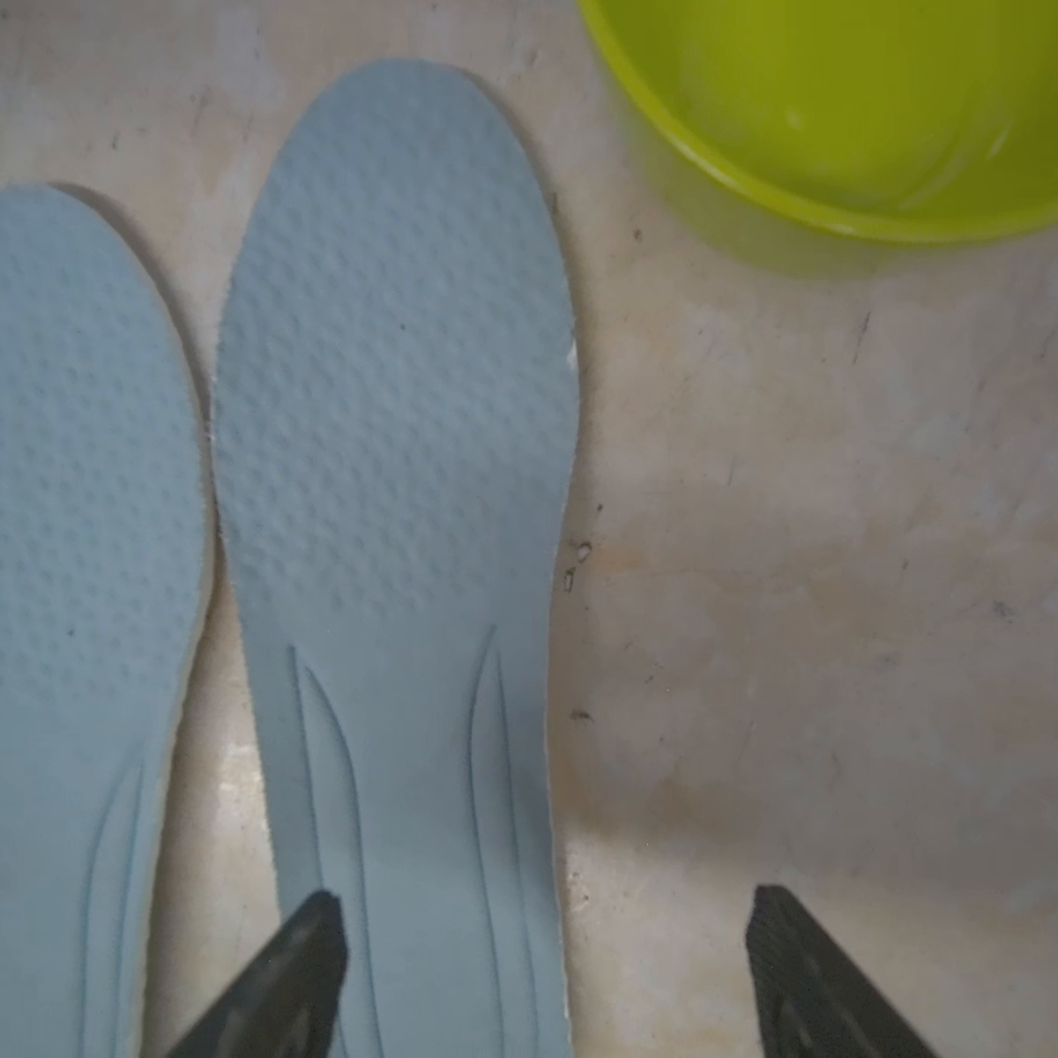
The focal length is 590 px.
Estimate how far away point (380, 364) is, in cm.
13.4
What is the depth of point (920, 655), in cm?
13.2
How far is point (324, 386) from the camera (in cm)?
13.4
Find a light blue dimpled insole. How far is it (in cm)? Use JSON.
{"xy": [398, 376], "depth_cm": 13.4}
